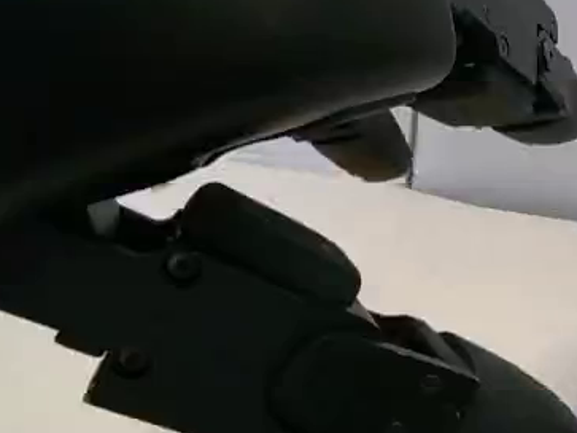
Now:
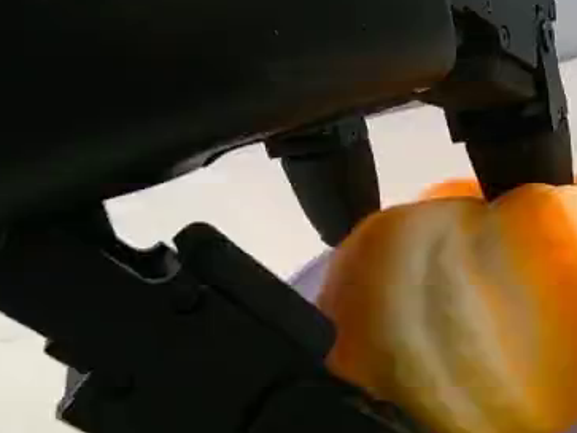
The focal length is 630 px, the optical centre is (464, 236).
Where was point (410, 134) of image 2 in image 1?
out of view
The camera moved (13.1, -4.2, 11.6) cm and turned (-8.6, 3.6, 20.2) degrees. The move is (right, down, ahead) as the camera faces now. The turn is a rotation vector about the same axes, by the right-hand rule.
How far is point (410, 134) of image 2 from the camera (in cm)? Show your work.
Same point in image 1: out of view, so can't triangulate
Depth ≈ 40.2 cm
